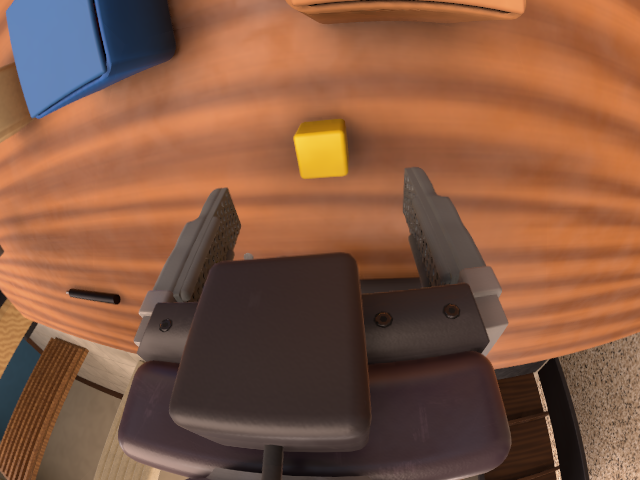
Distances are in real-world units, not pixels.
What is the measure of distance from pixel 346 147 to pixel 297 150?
2.9 centimetres

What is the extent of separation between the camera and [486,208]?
0.21m

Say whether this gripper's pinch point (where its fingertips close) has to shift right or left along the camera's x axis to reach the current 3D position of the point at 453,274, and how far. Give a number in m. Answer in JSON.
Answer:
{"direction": "right", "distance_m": 0.045}

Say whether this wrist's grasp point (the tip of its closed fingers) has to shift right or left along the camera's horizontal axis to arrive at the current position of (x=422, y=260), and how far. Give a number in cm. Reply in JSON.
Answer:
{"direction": "right", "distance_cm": 4.7}

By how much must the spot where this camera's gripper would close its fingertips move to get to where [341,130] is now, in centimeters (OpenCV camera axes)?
(1.4, -3.9, -0.1)

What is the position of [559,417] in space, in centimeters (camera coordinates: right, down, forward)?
(159.2, 118.0, 118.8)

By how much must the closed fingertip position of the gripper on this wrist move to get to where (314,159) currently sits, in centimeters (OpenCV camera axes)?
(-0.2, -2.4, 1.0)

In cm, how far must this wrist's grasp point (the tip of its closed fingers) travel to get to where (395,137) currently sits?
7.4

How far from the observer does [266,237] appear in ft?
0.81

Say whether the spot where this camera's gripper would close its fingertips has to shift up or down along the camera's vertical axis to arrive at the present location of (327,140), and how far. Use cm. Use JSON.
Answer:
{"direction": "up", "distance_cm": 3.3}

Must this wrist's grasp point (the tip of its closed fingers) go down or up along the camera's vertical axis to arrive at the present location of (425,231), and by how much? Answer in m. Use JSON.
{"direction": "down", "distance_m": 0.020}

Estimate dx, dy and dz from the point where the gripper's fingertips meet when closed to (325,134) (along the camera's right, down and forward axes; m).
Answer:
(0.005, -0.036, 0.000)

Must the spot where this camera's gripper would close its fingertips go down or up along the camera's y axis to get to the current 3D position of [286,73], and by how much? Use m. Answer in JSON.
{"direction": "up", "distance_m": 0.082}

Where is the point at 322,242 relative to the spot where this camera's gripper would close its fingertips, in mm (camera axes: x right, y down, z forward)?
(4, 25, 89)

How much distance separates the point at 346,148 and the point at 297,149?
2.9cm

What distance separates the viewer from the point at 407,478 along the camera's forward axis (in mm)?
40

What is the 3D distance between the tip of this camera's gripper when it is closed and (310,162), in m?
0.03

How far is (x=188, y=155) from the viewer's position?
0.664ft

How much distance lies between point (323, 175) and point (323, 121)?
36mm

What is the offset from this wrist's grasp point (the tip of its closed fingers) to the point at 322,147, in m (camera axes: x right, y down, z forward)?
(0.003, -0.030, 0.005)
